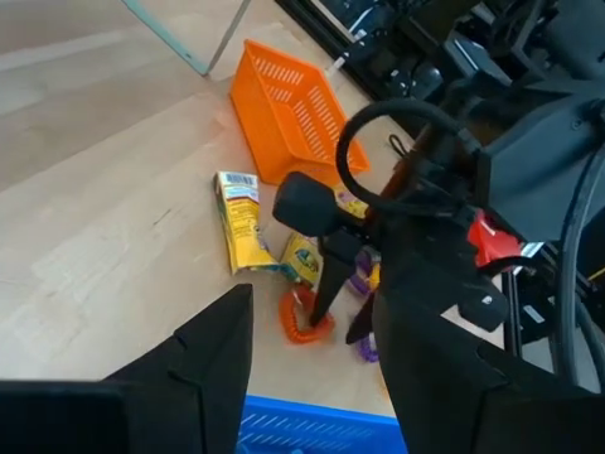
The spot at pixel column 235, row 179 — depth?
0.345 meters or so.
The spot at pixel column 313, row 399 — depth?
0.300 meters or so.
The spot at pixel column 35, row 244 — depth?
0.220 meters or so.
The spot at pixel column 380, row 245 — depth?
0.295 meters or so.
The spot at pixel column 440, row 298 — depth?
0.251 meters or so.
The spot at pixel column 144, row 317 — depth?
0.243 meters or so.
